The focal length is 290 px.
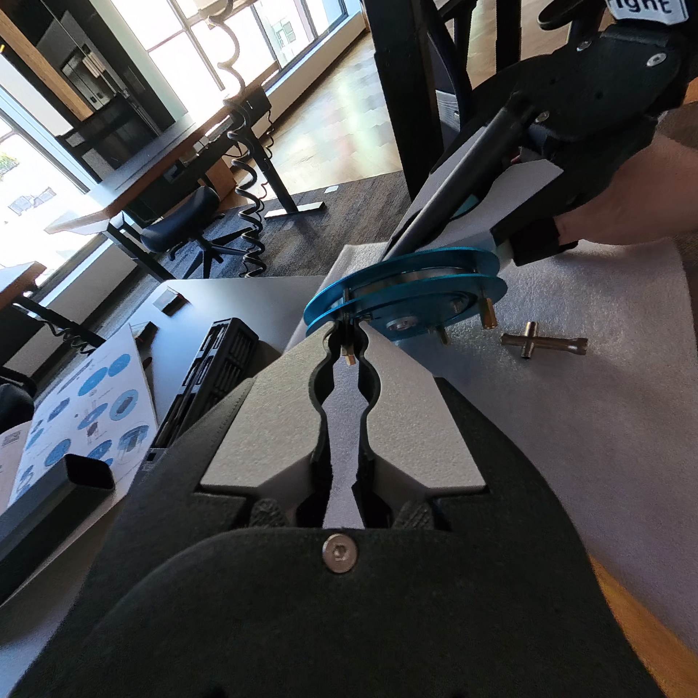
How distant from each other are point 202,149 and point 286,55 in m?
4.37

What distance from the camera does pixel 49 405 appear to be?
425mm

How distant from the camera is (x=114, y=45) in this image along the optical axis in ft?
7.74

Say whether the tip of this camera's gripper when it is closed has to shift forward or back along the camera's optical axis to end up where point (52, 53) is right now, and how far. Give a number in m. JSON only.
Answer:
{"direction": "forward", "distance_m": 2.298}

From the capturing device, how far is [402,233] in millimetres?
186

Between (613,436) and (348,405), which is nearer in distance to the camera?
(613,436)

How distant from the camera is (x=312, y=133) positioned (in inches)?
124.59

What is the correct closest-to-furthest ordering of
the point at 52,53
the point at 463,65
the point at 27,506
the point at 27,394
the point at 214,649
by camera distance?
the point at 214,649, the point at 27,506, the point at 463,65, the point at 27,394, the point at 52,53

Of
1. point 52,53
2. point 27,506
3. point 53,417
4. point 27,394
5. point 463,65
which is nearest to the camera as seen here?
point 27,506

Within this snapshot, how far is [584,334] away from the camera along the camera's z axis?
184 mm

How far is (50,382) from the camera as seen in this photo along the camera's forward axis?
2.32 metres

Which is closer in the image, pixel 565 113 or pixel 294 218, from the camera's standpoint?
pixel 565 113

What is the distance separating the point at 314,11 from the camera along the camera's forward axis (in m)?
4.47

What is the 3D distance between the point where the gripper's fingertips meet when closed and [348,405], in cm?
9.5

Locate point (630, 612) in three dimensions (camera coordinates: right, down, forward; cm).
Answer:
(10.3, 9.7, 10.8)

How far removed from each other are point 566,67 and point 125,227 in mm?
2173

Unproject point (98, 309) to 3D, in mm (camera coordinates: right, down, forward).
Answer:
(-2285, -363, 2669)

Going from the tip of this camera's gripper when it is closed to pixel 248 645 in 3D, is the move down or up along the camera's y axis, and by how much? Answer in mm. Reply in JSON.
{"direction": "down", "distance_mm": 56}

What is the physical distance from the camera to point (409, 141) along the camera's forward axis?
54.3 cm

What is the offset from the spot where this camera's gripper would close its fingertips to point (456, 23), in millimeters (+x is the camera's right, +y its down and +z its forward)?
(332, -986, 749)

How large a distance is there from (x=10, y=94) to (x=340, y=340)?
11.276 feet

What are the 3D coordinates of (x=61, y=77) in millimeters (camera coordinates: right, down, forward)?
(-2330, -2200, 2377)

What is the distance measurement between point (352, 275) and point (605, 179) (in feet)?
0.42

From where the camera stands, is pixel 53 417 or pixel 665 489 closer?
pixel 665 489

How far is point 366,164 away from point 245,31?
3.29 meters

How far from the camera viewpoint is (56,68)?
247.5cm

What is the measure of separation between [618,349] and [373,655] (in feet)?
0.68
